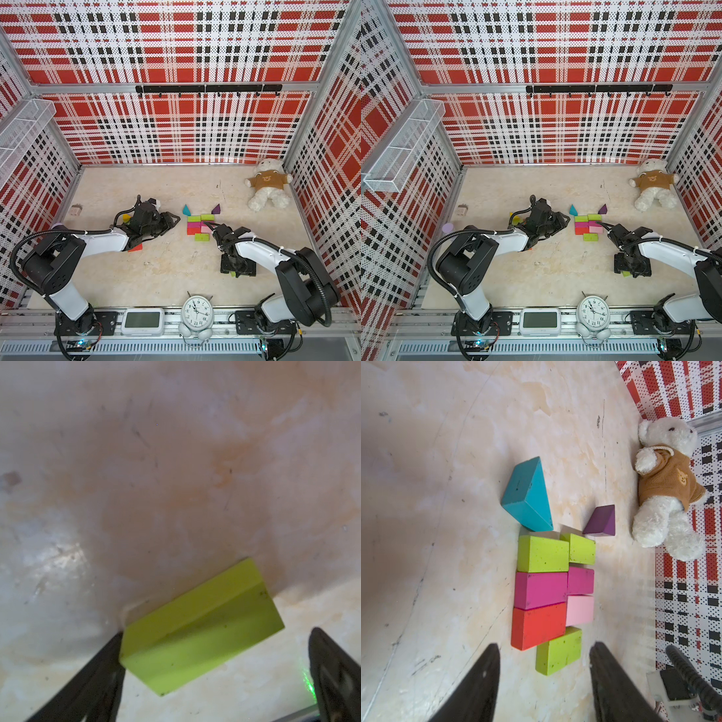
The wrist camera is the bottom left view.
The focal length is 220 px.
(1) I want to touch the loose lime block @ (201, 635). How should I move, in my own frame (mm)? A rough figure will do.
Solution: About 6 millimetres left, 11 millimetres up and 3 millimetres back.
